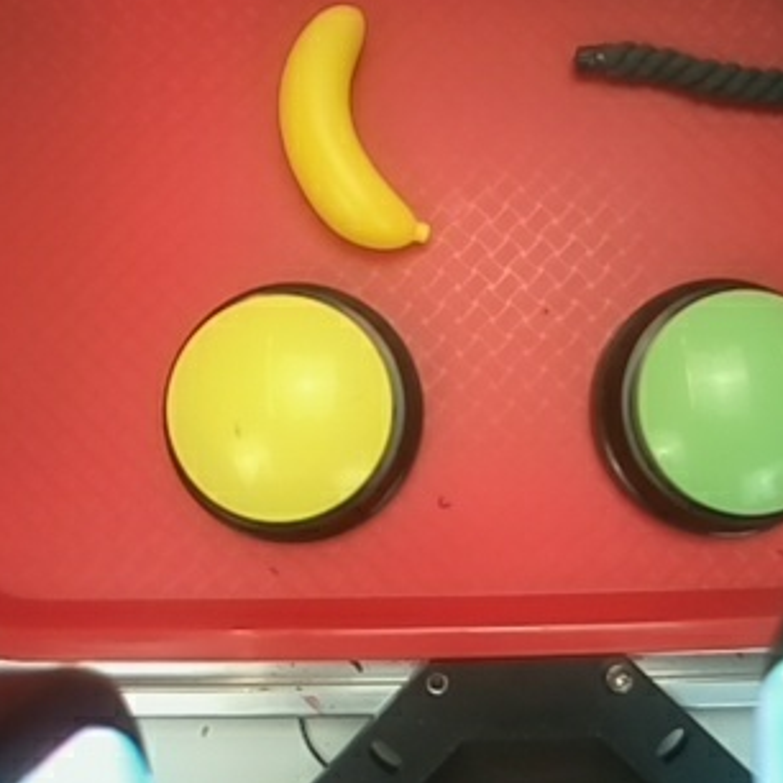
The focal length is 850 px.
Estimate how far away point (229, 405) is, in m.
0.26
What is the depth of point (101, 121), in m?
0.30
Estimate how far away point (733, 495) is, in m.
0.26
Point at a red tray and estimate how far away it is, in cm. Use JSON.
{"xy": [70, 561], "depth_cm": 28.3}
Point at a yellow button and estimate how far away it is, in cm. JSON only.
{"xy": [292, 413], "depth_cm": 25.9}
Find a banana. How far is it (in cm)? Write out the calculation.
Pixel: (344, 134)
Edge pixels: (307, 27), (375, 249)
Size in pixels = √((375 - 307)² + (249 - 27)²) = 232 px
Physical size ≈ 7.9 cm
Distance = focal length × physical size / size in pixels = 850 × 7.9 / 232 = 28.9 cm
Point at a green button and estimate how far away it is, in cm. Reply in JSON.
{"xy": [735, 405], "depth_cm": 25.7}
